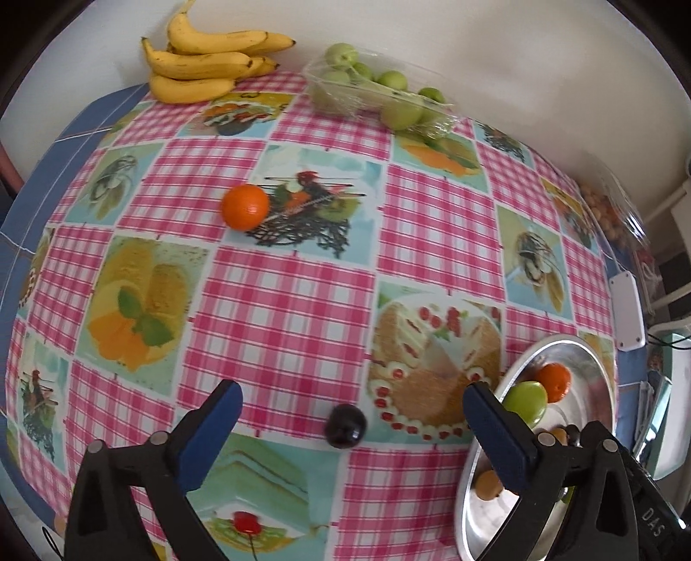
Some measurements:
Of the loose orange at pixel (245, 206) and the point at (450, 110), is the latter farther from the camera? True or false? true
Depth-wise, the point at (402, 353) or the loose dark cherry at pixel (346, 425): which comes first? the loose dark cherry at pixel (346, 425)
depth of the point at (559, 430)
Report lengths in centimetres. 16.4 centimeters
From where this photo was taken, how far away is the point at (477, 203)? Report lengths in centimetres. 24.1 centimeters
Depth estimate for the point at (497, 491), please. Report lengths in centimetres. 13.7 centimeters
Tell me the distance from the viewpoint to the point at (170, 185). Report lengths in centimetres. 19.1 centimeters
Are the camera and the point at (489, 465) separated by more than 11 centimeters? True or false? true
